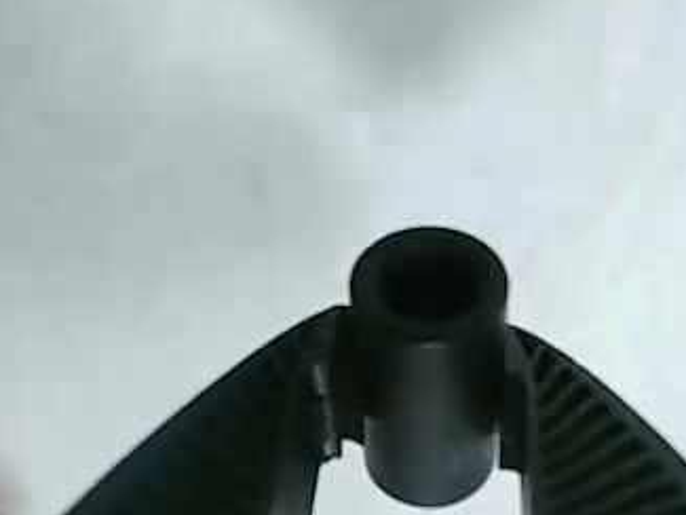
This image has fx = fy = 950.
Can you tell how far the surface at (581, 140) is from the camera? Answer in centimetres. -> It's 15.3 cm away.
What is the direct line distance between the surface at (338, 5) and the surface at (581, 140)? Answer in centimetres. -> About 4.5 cm, straight-line.
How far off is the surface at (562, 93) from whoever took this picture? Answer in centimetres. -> Depth: 15.0 cm.
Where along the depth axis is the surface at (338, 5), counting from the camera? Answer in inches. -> 5.9 in from the camera.
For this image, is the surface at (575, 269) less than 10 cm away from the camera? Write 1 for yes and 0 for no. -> 0
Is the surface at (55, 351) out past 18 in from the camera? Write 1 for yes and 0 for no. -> 0
